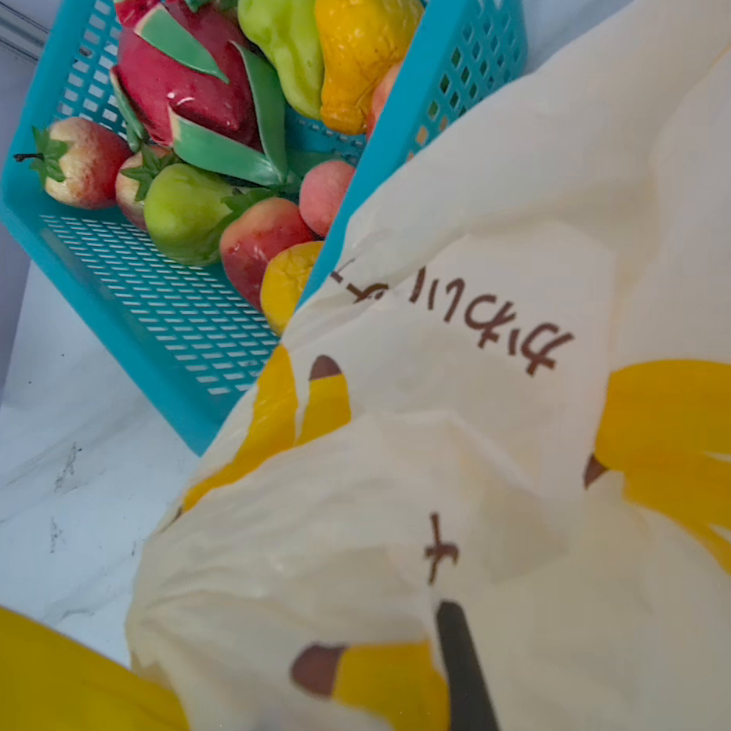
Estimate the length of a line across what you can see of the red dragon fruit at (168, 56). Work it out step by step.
Real size ≈ 7.7 cm
Opposite edges: (118, 56), (240, 56)
Size in pixels = 240 - 118 = 122 px
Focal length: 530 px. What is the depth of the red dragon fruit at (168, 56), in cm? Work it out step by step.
Distance = focal length · real size / size in pixels = 530 · 7.7 / 122 = 33.5 cm
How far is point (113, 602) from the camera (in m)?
0.403
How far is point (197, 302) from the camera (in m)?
0.313
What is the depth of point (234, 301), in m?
0.334
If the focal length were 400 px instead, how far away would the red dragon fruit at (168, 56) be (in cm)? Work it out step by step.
Distance = focal length · real size / size in pixels = 400 · 7.7 / 122 = 25.2 cm
